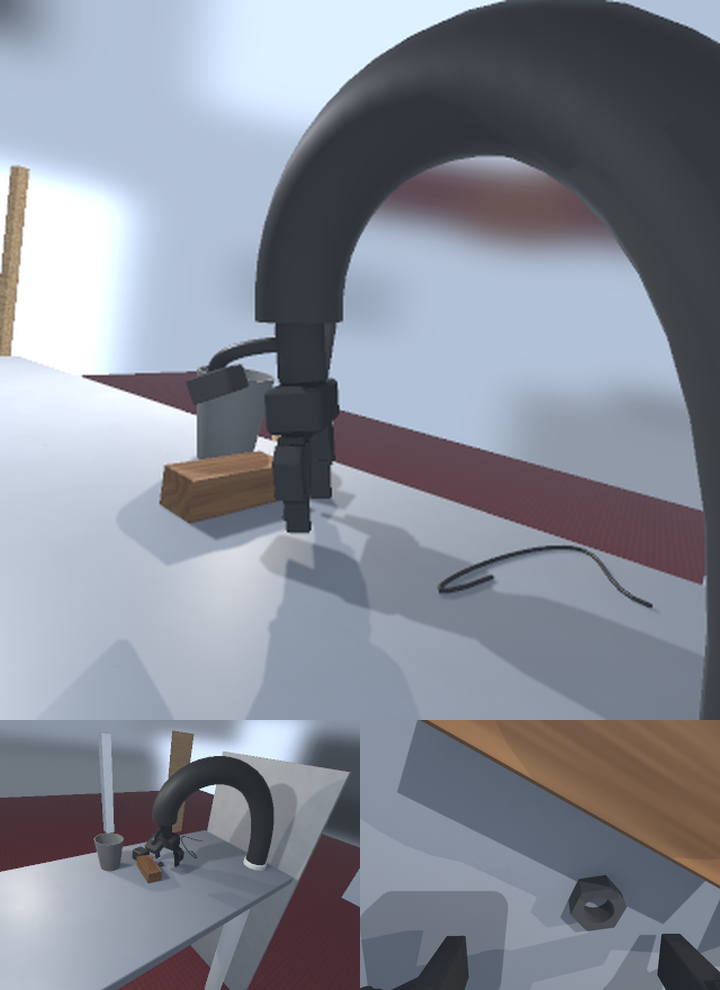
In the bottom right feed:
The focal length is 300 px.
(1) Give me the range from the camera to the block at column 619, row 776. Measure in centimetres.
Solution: 6.7 centimetres
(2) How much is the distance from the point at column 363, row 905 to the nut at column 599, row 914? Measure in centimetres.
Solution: 10.0 centimetres
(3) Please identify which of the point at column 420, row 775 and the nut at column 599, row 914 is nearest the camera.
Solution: the point at column 420, row 775
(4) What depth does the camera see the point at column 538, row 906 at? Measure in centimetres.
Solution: 13.1 centimetres
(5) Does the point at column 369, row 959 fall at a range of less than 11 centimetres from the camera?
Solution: no
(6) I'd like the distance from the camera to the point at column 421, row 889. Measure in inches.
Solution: 5.0 inches
